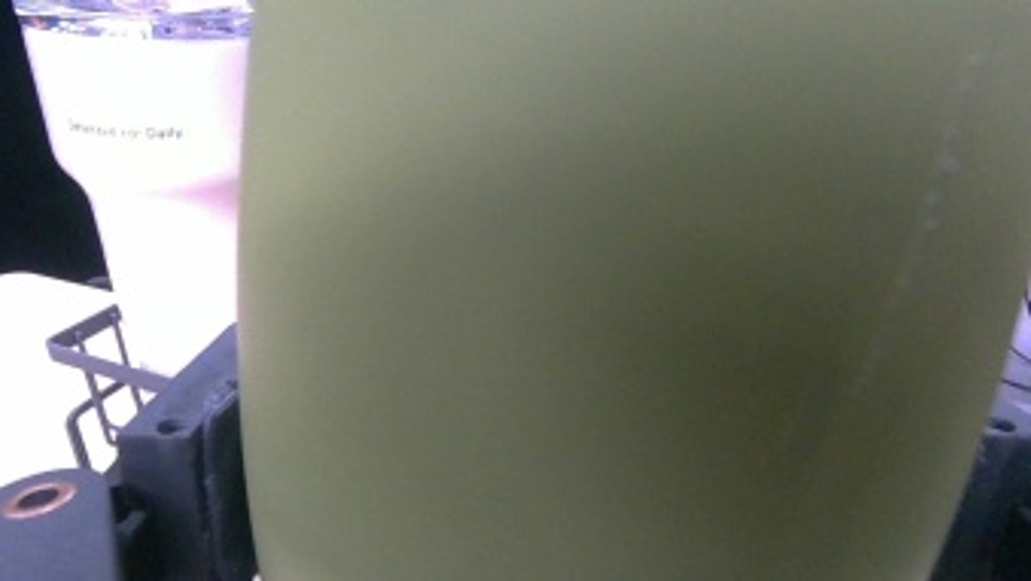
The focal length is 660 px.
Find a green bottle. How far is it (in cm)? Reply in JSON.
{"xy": [649, 162], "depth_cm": 4.4}
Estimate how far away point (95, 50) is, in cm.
21.5
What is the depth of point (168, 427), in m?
0.07
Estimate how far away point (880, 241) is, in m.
0.04
